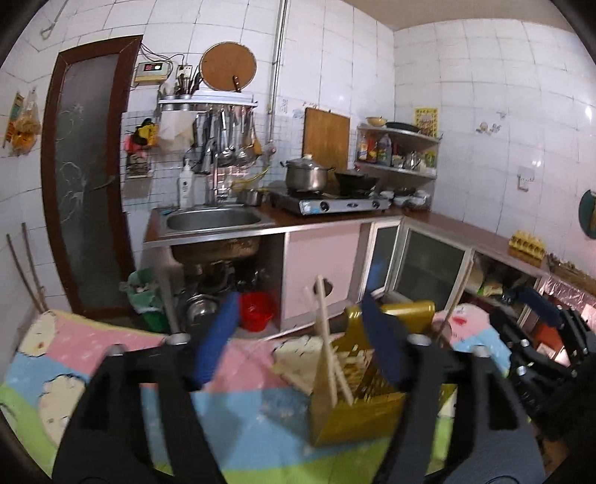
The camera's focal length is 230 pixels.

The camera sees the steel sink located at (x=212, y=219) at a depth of 105.7 cm.
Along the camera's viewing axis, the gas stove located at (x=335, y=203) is 122.6 cm out.
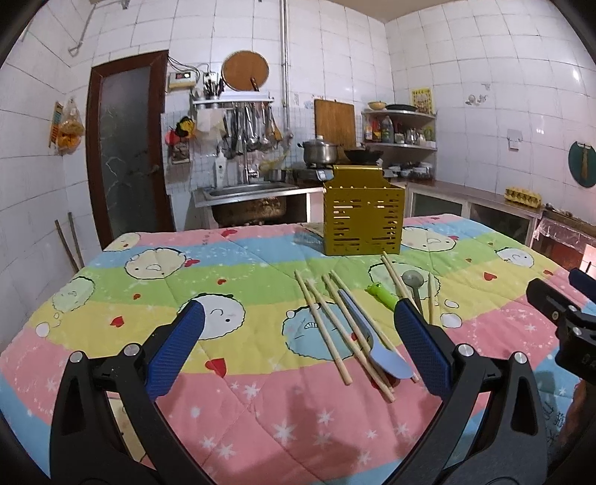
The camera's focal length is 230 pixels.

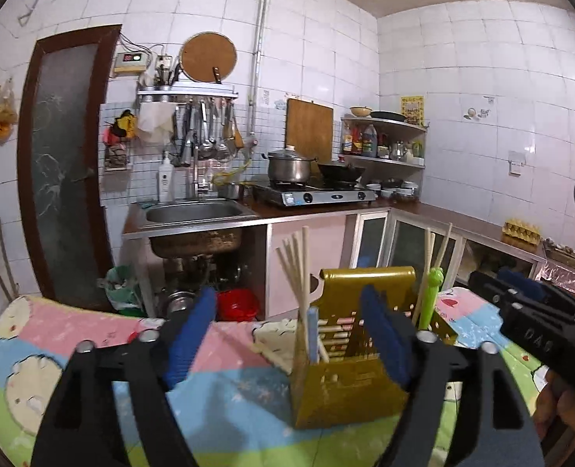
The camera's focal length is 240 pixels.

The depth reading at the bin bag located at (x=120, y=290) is 93.7 cm.
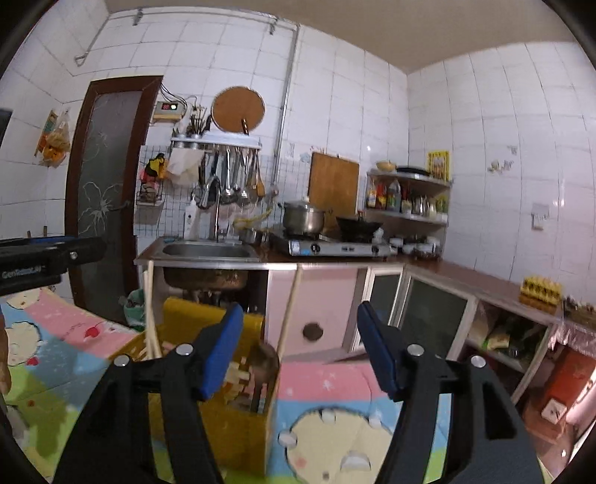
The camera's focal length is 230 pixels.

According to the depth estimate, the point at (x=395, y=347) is 7.9 cm from the camera.
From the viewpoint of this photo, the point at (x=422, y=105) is 174.7 cm away.
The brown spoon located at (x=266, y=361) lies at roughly 18.7 cm from the camera.
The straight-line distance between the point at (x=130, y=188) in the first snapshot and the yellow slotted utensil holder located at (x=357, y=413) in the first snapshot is 144.1 cm.
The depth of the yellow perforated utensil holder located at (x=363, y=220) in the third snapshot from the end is 41.1 cm.
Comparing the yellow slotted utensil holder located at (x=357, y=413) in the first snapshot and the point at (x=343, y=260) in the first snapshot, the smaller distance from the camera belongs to the yellow slotted utensil holder located at (x=357, y=413) in the first snapshot.
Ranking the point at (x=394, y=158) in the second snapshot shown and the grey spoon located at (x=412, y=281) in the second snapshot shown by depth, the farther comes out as the point at (x=394, y=158) in the second snapshot shown.
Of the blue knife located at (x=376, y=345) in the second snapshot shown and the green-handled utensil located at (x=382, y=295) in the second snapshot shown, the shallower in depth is the blue knife.
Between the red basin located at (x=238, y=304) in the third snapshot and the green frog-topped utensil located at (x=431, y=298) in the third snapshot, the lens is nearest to the green frog-topped utensil.
